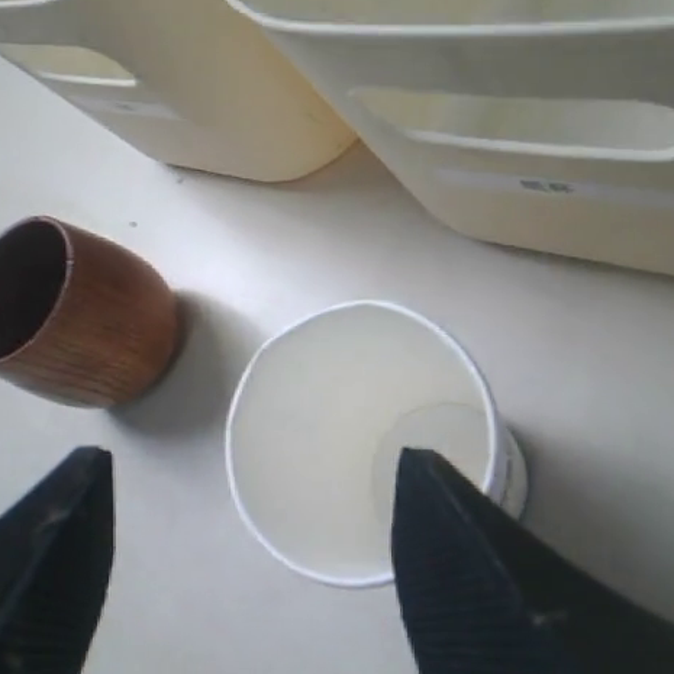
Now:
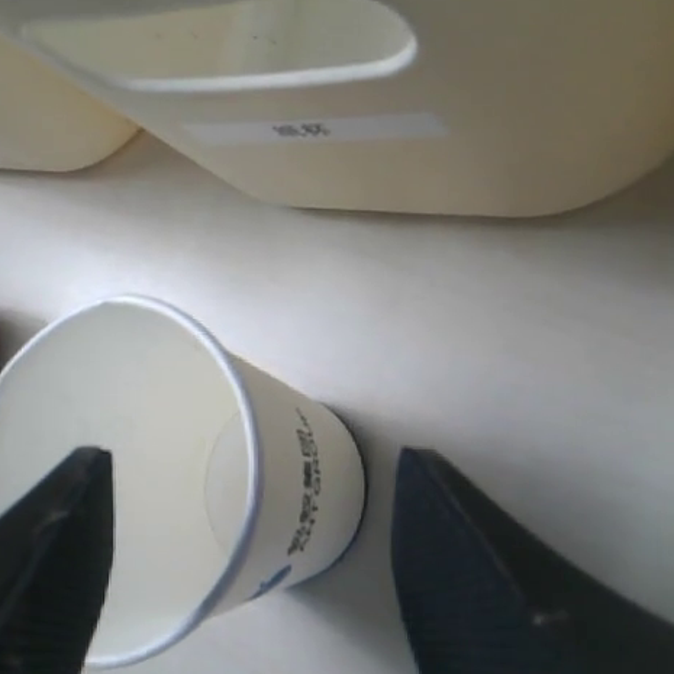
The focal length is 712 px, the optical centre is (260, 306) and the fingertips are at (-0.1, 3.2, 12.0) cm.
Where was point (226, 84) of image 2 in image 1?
[503, 146]
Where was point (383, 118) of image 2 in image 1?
[632, 189]
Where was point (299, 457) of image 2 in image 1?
[505, 455]
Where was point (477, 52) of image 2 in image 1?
out of view
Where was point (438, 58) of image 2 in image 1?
out of view
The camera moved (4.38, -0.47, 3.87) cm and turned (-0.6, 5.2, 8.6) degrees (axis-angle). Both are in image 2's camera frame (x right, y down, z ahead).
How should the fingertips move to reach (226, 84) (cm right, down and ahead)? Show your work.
Match in image 1: (503, 146)
Lens distortion: small
Without the rotation = (503, 146) rotated by (0.6, -5.2, -8.6) degrees = (407, 113)
Parallax in x = 407 - 226 = 181 px
Pixels from centre = 407 - 260 = 147 px
Depth = (focal length * move right - pixels from centre * move ahead) / parallax = (712 * 4.38 - 147 * 3.87) / 181 = (3118.56 - 568.89) / 181 = 2549.67 / 181 = 14.1 cm
Right of the camera = (x - centre x) * depth / focal length = (226 - 260) * 14.1 / 712 = -0.7 cm
Down from the camera = (y - centre y) * depth / focal length = (84 - 306) * 14.1 / 712 = -4.4 cm
From the fingertips = (right, down, depth) - fingertips = (-0.7, -4.4, 14.1) - (-0.1, 3.2, 12.0) = (-0.6, -7.6, 2.1) cm
Between the fingers? no
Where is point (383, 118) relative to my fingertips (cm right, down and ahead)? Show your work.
Match in image 1: (632, 189)
Lens distortion: small
Without the rotation = (632, 189) rotated by (0.6, -5.2, -8.6) degrees = (533, 139)
Parallax in x = 533 - 383 = 150 px
Pixels from centre = 533 - 260 = 273 px
Depth = (focal length * move right - pixels from centre * move ahead) / parallax = (712 * 4.38 - 273 * 3.87) / 150 = (3118.56 - 1056.51) / 150 = 2062.05 / 150 = 13.7 cm
Right of the camera = (x - centre x) * depth / focal length = (383 - 260) * 13.7 / 712 = 2.4 cm
Down from the camera = (y - centre y) * depth / focal length = (118 - 306) * 13.7 / 712 = -3.6 cm
From the fingertips = (right, down, depth) - fingertips = (2.4, -3.6, 13.7) - (-0.1, 3.2, 12.0) = (2.5, -6.8, 1.7) cm
Between the fingers? no
